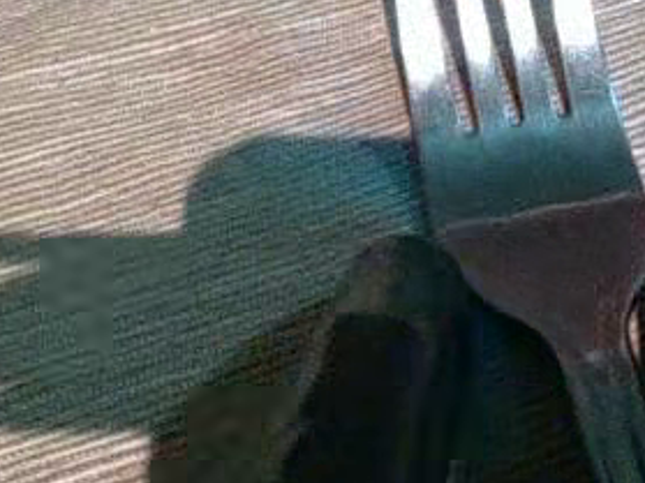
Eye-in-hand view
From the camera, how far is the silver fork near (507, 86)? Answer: approx. 118mm
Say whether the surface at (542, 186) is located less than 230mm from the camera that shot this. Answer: yes
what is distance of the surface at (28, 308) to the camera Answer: approx. 116mm
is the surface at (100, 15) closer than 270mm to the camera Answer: yes
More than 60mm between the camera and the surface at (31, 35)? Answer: yes
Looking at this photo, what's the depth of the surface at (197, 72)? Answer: approx. 130mm
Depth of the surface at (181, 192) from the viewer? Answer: approx. 120mm
